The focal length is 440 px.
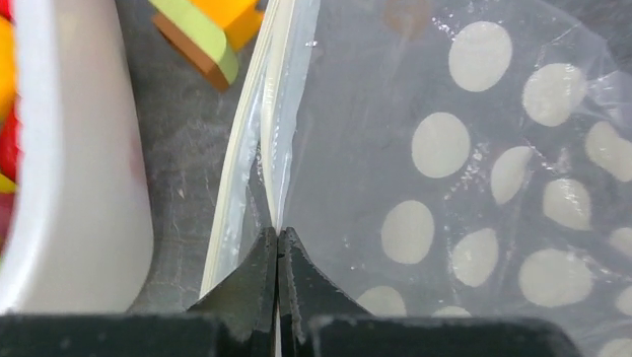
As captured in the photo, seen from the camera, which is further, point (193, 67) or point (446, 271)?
point (193, 67)

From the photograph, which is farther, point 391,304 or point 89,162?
point 391,304

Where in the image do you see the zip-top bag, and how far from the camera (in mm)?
[484,175], 281 mm

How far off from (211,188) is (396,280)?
13.5 cm

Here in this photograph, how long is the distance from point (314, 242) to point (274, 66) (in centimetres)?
15.4

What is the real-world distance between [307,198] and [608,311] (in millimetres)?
181

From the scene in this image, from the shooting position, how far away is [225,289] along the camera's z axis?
9.1 cm

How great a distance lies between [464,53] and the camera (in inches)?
11.73

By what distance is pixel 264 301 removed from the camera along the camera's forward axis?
0.085m

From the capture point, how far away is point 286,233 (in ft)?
0.452

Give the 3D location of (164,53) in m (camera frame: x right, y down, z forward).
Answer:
(-0.116, -0.096, 0.328)

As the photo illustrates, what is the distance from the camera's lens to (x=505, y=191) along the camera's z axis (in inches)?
10.90

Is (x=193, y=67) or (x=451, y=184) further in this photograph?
(x=193, y=67)

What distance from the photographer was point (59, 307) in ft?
0.539

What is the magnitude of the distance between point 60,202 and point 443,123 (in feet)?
0.747

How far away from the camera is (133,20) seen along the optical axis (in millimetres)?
339

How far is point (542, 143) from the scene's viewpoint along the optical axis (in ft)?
0.923

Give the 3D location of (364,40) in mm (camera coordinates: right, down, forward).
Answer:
(32, -94, 302)
